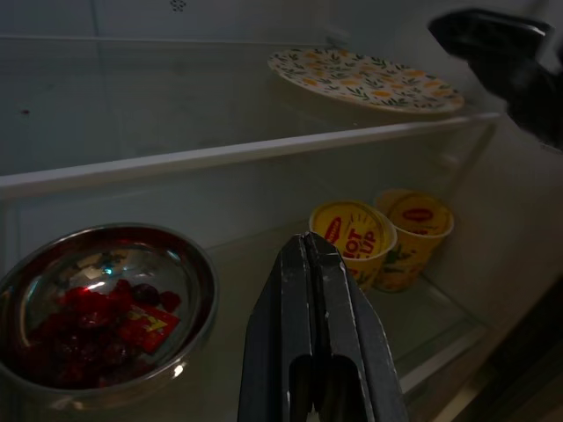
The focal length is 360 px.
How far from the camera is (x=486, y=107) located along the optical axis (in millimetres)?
352

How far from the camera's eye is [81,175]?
0.559 feet

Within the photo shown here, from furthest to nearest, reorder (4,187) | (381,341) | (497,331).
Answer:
(497,331) > (4,187) > (381,341)

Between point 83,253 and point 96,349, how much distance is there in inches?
3.37

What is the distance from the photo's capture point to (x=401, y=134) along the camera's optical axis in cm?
28.0

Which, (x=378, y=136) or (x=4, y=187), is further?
(x=378, y=136)

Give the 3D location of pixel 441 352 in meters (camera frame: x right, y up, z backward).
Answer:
(0.167, -0.154, -0.376)

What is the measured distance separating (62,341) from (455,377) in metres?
0.457

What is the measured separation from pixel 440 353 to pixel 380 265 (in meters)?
0.127

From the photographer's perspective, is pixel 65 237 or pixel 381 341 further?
pixel 65 237

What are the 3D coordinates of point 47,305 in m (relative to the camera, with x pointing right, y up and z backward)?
(-0.192, -0.079, -0.285)

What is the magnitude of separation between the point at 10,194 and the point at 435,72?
1.302 feet

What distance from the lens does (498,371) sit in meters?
0.417

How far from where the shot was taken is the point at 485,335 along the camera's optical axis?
15.93 inches

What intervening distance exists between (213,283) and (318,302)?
0.792 ft

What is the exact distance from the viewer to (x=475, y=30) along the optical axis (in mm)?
219

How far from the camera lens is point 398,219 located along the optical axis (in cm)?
43.0

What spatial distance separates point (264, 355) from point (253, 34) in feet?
1.529

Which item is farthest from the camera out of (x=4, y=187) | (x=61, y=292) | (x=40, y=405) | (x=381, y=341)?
(x=61, y=292)

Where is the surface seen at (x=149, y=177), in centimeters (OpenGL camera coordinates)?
(-7.2, 1.6, -18.8)

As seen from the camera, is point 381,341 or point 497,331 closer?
point 381,341

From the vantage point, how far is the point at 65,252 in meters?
0.304

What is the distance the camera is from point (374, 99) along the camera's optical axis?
31.2cm
